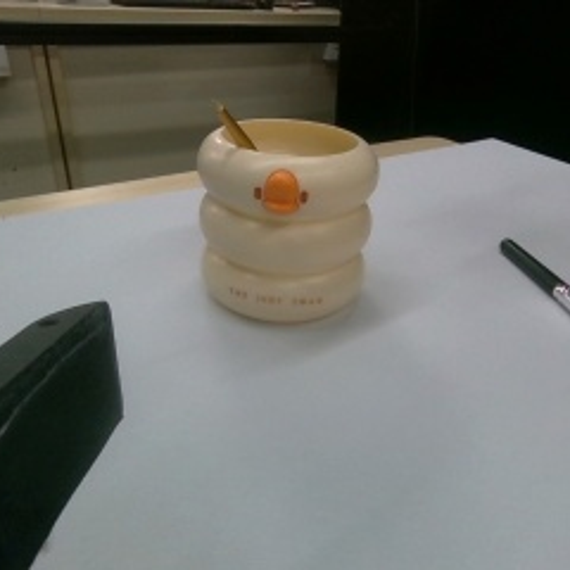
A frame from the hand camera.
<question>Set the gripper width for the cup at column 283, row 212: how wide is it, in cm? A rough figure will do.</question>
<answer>10 cm.</answer>
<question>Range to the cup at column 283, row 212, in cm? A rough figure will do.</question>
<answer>25 cm.</answer>
